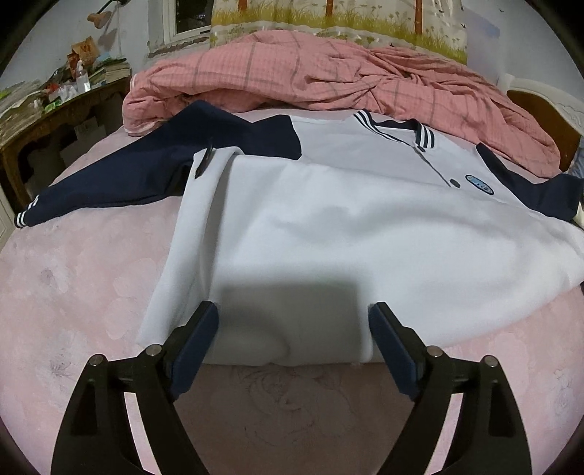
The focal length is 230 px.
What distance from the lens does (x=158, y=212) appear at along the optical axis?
0.617 feet

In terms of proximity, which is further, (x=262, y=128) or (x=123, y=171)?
(x=262, y=128)

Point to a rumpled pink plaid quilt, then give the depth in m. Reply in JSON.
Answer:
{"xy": [328, 80], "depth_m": 0.447}

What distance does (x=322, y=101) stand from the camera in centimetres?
45.9

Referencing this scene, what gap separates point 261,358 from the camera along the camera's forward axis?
0.341ft

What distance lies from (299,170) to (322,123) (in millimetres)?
287

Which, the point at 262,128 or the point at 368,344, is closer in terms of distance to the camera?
the point at 368,344

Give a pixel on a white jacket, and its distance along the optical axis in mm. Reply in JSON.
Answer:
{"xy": [346, 234], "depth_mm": 128}

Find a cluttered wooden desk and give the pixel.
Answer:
(48, 116)

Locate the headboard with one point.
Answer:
(540, 109)

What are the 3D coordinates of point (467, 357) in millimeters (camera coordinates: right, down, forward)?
(111, 71, 94)

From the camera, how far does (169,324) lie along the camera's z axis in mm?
94

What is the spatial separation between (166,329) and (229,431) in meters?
0.059

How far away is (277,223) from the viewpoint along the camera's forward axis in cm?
13.1

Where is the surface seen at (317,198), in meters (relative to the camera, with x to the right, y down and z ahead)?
(0.017, -0.028, 0.137)

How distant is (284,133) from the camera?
31.4cm

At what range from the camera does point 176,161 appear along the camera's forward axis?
0.181 m

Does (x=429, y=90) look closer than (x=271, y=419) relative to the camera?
No

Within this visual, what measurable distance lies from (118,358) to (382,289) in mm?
164

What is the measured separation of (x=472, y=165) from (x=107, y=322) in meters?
0.572

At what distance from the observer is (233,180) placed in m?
0.132
